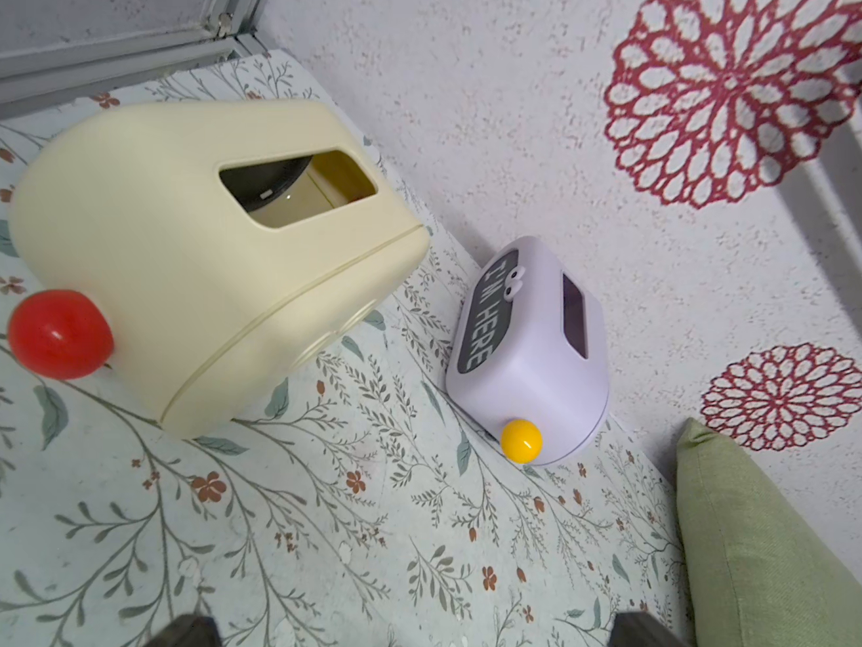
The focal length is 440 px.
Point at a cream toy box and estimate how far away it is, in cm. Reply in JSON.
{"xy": [208, 256], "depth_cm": 15.6}
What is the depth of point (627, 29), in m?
0.387
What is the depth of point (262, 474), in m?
0.238
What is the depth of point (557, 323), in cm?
33.2
